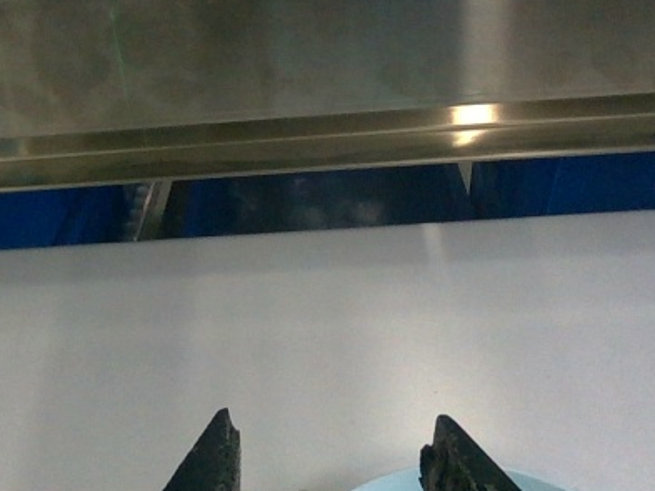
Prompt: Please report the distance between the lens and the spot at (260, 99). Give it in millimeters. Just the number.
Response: 318

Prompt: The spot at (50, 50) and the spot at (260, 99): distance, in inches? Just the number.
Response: 3.9

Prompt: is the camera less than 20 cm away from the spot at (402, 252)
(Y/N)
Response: N.

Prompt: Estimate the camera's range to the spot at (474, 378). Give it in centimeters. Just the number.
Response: 35.4

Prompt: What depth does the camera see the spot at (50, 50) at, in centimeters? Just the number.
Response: 29.7

